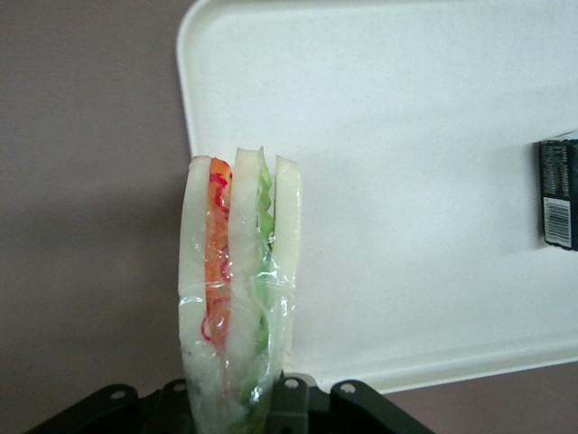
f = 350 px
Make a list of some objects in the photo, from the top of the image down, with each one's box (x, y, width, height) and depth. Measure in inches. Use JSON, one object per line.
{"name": "white tray", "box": [177, 0, 401, 392], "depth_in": 8.9}
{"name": "black box", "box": [538, 132, 40, 118], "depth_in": 8.8}

